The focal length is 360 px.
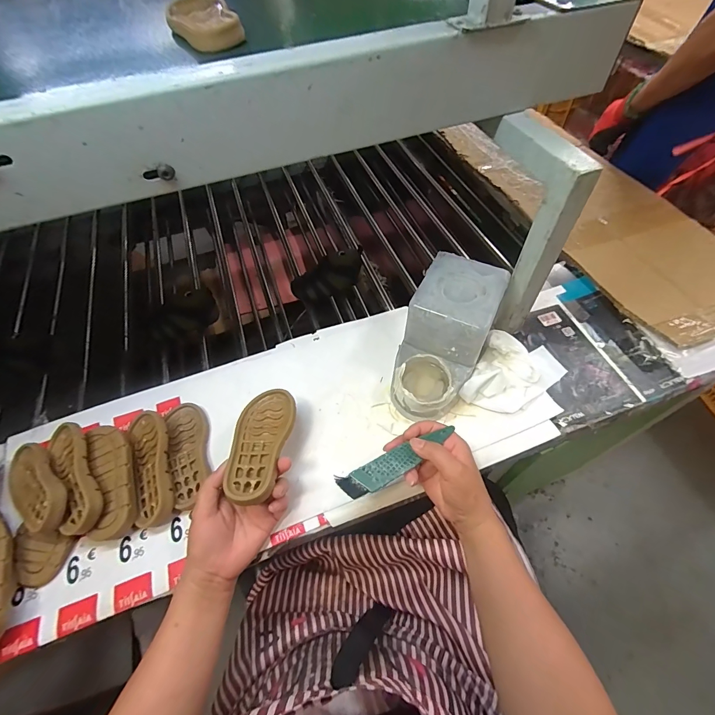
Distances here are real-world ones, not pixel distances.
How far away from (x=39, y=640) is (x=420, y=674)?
0.396m

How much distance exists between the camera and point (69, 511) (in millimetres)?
414

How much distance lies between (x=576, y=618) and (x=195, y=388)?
3.935 feet

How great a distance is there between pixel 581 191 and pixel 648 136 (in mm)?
588

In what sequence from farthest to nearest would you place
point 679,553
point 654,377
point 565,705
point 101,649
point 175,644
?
1. point 679,553
2. point 101,649
3. point 654,377
4. point 175,644
5. point 565,705

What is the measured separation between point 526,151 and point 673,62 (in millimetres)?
513

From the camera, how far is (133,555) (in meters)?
0.422

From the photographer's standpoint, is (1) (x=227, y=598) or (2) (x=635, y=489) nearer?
(1) (x=227, y=598)

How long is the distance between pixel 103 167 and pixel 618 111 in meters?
1.014

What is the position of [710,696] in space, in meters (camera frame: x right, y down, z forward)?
(0.884, 0.849, 0.912)

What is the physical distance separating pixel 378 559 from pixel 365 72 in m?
0.577

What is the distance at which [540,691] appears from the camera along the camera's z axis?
0.313 metres

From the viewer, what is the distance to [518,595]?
1.152 ft

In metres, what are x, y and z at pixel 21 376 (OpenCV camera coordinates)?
(-0.604, 0.034, 0.655)

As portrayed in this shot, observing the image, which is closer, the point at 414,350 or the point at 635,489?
the point at 414,350

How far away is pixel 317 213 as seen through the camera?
1209mm

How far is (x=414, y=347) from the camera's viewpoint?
19.90 inches

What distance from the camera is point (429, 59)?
0.341 m

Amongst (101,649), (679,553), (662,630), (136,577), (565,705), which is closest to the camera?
(565,705)

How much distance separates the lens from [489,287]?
1.516 ft

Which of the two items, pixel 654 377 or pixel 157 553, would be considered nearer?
pixel 157 553

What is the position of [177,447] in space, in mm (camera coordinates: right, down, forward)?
(-240, 120, 486)

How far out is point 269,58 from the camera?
315mm
